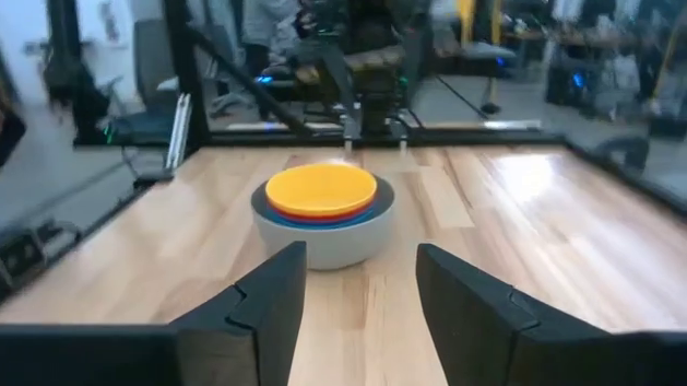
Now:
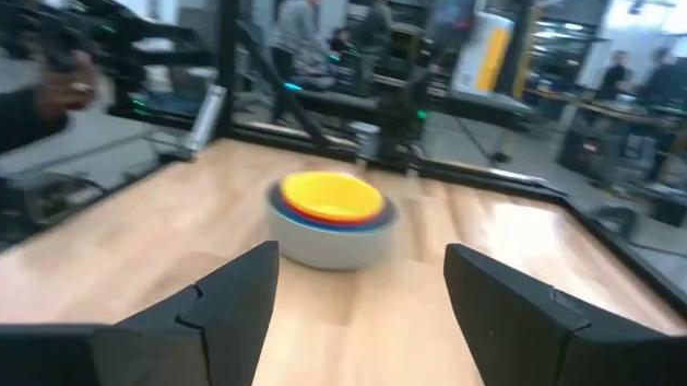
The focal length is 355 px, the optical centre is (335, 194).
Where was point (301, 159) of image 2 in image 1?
[285, 153]
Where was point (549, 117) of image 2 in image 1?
[532, 57]
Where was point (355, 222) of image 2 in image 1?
[351, 213]
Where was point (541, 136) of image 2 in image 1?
[526, 78]
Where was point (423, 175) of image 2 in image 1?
[415, 144]
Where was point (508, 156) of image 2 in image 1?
[497, 106]
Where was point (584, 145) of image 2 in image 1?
[573, 79]
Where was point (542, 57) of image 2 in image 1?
out of view
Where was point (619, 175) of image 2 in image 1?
[611, 101]
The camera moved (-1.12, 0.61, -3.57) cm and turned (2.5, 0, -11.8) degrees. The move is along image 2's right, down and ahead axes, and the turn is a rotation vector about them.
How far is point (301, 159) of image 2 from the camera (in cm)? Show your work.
In image 1: (285, 153)
Lens distortion: small
With the camera's turn undone = (285, 153) rotated by (-2.5, 0, 11.8) degrees = (293, 159)
Shift in x = 293 - 301 = -8 px, too small to triangulate
Depth by eye ≈ 72.7 cm
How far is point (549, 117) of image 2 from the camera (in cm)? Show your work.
In image 1: (532, 57)
Lens distortion: small
With the camera's turn undone = (532, 57) rotated by (-2.5, 0, 11.8) degrees = (551, 117)
Shift in x = 551 - 549 = 2 px, too small to triangulate
Depth by eye ≈ 445.4 cm
